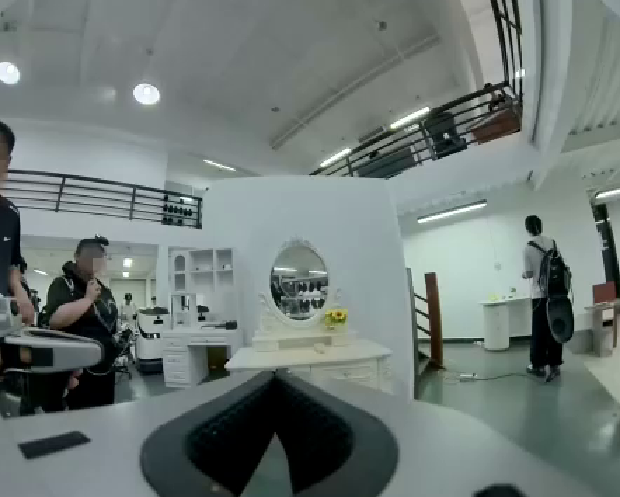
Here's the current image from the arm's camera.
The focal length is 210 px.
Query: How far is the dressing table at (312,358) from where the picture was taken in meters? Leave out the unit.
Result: 1.15
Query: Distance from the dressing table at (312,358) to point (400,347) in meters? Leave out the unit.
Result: 0.80
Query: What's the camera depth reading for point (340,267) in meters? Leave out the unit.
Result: 1.77
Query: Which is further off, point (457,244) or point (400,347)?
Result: point (457,244)
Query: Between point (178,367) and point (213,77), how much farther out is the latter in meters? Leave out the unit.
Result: 1.71
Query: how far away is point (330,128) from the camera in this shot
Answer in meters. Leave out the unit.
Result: 6.19
